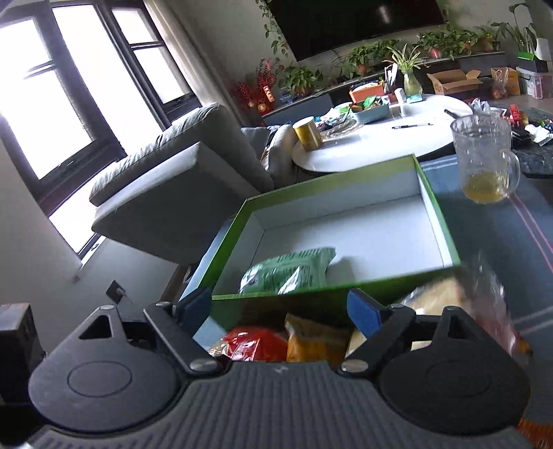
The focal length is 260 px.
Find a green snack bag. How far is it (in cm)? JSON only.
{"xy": [290, 273], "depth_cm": 28.4}
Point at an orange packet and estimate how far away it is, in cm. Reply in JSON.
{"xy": [311, 338], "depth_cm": 20.5}
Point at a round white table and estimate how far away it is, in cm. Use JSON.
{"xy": [373, 145], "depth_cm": 77.0}
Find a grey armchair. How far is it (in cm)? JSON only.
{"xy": [180, 180], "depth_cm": 56.2}
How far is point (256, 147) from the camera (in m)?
0.86
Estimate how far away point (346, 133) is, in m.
0.96
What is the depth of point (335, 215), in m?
0.40
